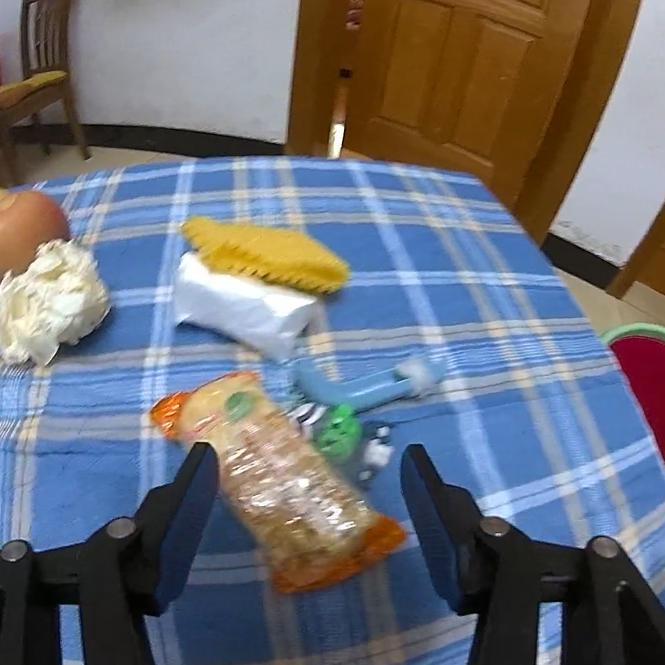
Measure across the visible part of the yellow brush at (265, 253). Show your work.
Actual size: about 9.2 cm
Endpoints: (183, 234), (350, 273)
Apparent size = sqrt((350 - 183)^2 + (273 - 234)^2) = 171 px
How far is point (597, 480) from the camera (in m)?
0.169
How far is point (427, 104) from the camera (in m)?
1.250
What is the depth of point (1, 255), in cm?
16.3
